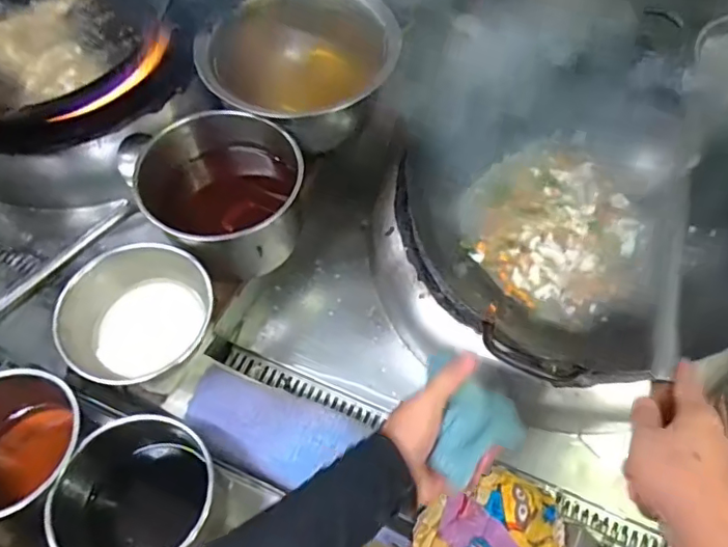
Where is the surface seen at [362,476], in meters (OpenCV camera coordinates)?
(-0.001, 0.153, 0.436)

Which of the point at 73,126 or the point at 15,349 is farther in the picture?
the point at 73,126

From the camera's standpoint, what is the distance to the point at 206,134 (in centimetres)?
78.2

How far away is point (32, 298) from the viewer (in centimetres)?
77.5

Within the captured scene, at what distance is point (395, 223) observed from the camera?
0.765 meters

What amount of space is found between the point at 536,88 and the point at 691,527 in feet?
1.845

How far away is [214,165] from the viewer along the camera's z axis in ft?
2.646

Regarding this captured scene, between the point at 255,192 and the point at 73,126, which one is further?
the point at 73,126

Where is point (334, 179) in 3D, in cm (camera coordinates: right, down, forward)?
(-4.3, -14.0, 88.2)

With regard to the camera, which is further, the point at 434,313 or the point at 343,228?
the point at 343,228

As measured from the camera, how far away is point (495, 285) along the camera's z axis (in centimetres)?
66.8

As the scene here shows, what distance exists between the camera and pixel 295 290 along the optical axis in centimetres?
84.0

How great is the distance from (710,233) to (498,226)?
0.811 feet

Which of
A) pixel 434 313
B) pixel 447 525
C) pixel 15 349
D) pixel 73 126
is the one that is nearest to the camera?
pixel 447 525

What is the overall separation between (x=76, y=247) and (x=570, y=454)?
693mm

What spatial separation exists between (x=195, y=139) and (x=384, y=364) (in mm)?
383

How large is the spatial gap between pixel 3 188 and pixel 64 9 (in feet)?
1.001

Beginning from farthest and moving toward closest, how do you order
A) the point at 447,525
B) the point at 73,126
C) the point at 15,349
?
the point at 73,126 > the point at 15,349 > the point at 447,525

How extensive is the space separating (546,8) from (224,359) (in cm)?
61.9

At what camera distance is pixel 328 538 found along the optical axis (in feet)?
1.357

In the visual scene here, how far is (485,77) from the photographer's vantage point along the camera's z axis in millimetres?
750

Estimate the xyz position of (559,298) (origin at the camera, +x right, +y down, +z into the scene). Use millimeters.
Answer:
(226, 29, 662)

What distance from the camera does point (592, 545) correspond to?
0.582m
